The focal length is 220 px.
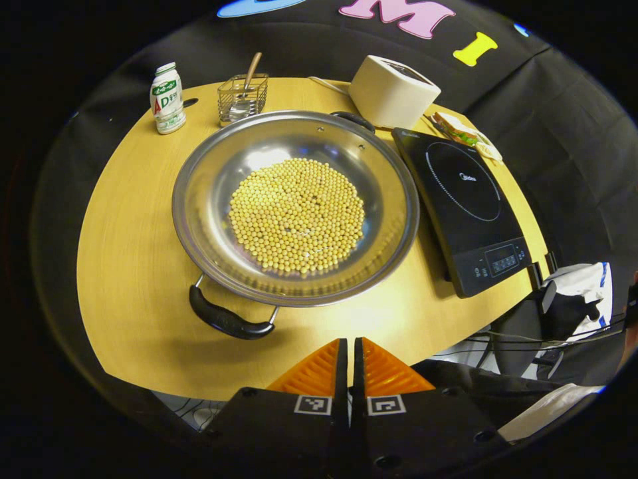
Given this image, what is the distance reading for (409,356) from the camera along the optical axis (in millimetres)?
228

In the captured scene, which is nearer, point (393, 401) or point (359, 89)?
point (393, 401)

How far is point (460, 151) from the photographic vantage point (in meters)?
0.345

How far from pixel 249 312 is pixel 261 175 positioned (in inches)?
8.00

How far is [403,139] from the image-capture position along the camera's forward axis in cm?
32.3

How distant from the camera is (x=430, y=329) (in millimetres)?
247

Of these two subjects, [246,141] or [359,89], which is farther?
[359,89]

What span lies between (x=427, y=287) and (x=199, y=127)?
20.62 inches

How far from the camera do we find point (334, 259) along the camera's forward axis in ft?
0.824

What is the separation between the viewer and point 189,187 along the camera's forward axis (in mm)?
208

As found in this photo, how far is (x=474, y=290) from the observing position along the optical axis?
0.737 feet

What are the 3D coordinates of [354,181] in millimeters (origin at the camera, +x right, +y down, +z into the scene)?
(50, -95, 295)

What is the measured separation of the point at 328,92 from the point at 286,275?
1.824ft

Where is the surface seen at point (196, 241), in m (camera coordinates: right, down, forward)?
(-0.125, 0.001, 0.191)

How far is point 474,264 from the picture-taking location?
0.240 metres

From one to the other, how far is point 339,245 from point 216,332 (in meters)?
0.193

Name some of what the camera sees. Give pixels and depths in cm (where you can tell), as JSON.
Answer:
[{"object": "round steel pot", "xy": [295, 207], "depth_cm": 27.2}, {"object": "yellow wooden counter", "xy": [125, 266]}]

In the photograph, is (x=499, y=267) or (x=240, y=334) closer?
(x=240, y=334)
